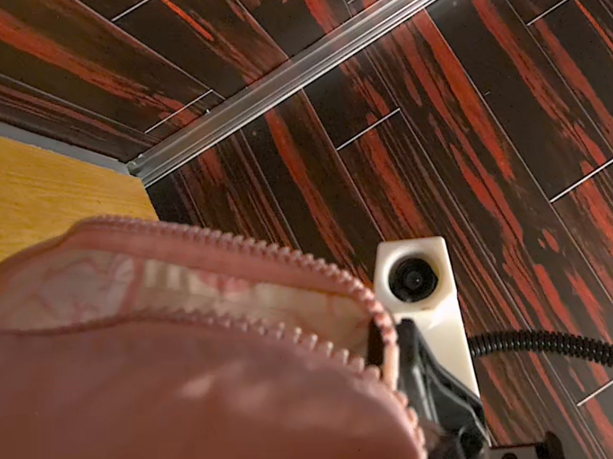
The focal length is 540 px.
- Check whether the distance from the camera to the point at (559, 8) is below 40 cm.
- No
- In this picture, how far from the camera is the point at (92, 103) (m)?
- Its depth is about 0.693 m.
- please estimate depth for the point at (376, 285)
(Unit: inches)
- 9.1 in.
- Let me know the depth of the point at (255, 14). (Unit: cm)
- Somewhere near 66.7 cm.
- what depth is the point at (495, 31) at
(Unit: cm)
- Estimated at 74.4 cm.
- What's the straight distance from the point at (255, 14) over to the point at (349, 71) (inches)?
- They're about 7.7 in apart.
